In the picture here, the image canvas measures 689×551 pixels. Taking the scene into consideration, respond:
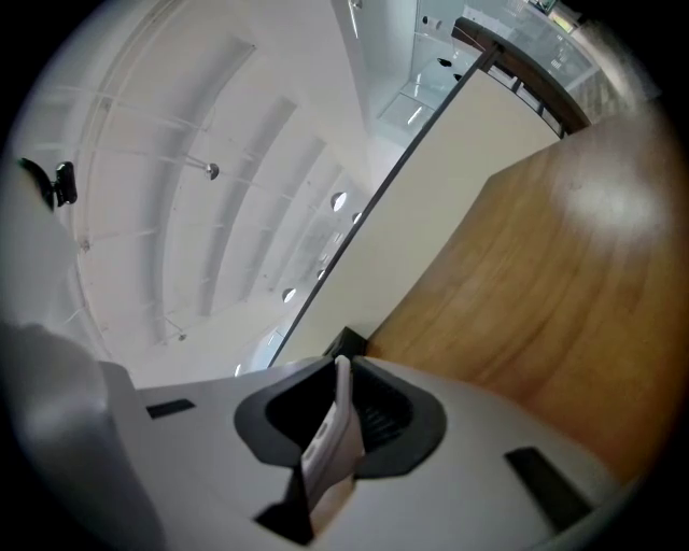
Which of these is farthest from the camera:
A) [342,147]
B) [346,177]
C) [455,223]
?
[346,177]

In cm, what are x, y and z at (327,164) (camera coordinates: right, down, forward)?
(-46.1, -288.2, 374.1)

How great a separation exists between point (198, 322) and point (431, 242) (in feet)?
16.09

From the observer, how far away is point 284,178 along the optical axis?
10.488 feet

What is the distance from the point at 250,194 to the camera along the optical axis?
2834 mm

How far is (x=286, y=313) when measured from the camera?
5.52 metres

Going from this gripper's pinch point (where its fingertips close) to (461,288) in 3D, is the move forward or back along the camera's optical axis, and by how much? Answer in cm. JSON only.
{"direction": "forward", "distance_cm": 16.7}

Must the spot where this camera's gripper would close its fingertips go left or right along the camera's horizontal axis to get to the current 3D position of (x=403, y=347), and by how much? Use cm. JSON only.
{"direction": "right", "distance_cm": 13.6}

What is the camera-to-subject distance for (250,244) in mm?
3585

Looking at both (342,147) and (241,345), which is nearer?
(342,147)

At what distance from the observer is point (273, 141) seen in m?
2.45

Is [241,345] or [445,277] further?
[241,345]

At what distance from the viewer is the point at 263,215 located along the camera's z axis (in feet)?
11.15

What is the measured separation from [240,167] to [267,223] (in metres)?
1.48

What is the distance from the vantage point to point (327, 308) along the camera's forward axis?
1.948ft

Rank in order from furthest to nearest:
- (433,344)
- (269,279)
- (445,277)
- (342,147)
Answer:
(269,279) > (342,147) > (445,277) > (433,344)

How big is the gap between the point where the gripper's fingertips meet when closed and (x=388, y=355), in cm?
32.1

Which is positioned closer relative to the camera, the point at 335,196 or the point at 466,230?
the point at 466,230

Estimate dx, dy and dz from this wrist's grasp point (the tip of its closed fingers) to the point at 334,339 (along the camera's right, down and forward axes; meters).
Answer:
(-0.037, 0.200, 0.498)

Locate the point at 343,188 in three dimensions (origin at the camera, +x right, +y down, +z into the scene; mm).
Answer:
(-45, -2512, 4425)

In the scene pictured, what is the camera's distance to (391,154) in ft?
9.52

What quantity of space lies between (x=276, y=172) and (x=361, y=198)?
8.689ft

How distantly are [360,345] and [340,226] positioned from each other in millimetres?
4980

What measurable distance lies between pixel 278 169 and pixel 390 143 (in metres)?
2.36

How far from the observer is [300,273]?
17.688 ft

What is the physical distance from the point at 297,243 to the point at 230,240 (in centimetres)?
198.5

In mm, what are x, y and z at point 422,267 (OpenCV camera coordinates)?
(248, -23, 493)
